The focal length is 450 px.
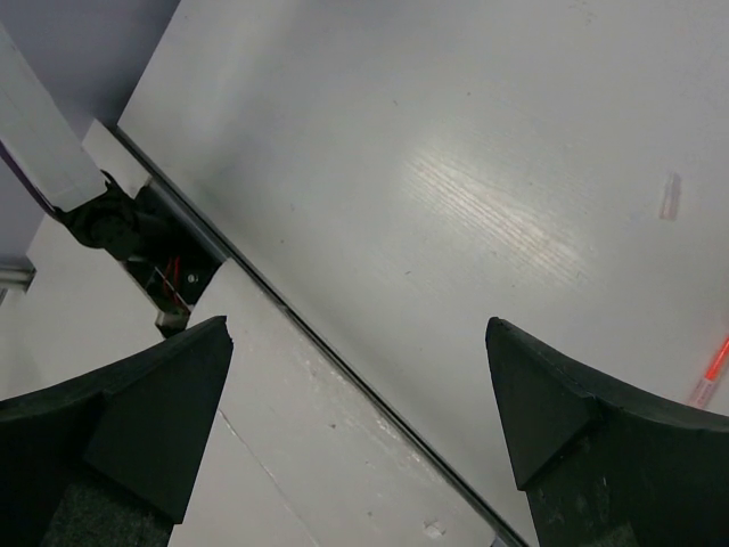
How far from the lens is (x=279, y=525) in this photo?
46.6 centimetres

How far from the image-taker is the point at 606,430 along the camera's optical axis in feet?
0.234

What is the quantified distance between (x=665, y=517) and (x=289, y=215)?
0.478 m

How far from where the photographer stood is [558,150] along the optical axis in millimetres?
378

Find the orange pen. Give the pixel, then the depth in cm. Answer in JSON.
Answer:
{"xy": [712, 370], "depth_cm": 31.0}

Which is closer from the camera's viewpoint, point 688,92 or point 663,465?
point 663,465

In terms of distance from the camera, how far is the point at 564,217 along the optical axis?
37.0 centimetres

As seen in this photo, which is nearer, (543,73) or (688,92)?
(688,92)

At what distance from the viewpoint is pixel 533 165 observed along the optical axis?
0.386 m

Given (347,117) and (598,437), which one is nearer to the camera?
(598,437)

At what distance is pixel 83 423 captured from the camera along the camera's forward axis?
0.246ft

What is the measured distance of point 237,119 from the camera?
56.8cm

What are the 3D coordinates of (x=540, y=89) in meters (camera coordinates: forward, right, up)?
(0.391, 0.146, 0.159)

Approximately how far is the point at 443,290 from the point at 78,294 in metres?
0.590

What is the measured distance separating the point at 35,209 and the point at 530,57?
77.9cm

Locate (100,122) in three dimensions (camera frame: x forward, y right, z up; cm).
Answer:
(71.0, -44.0, 23.7)

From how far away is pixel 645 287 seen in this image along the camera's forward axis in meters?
0.336

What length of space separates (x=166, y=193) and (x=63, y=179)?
0.181 metres
